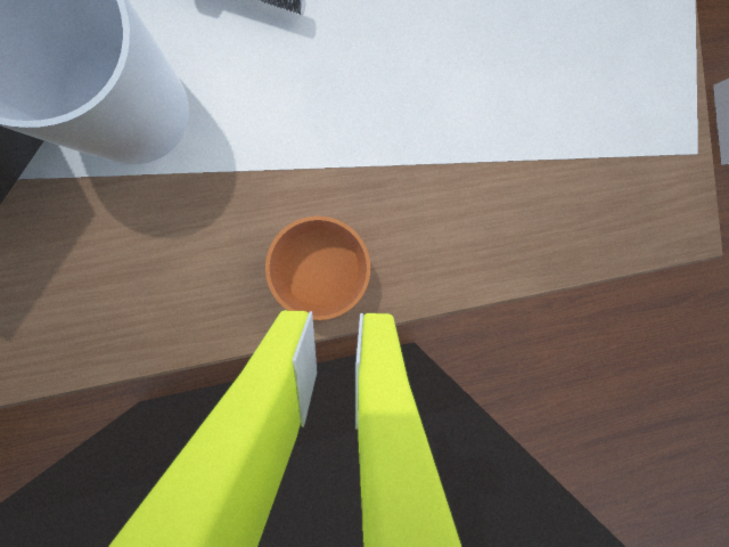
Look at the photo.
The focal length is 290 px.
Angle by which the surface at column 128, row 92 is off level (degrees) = 87
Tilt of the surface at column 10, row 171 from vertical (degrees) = 0
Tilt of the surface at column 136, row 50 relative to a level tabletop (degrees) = 87
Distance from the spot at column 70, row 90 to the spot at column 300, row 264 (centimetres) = 13.7
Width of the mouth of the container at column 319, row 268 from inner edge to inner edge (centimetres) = 4.6
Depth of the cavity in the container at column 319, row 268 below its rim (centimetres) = 2.0
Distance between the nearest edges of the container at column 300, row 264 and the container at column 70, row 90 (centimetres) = 6.9
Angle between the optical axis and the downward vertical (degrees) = 7
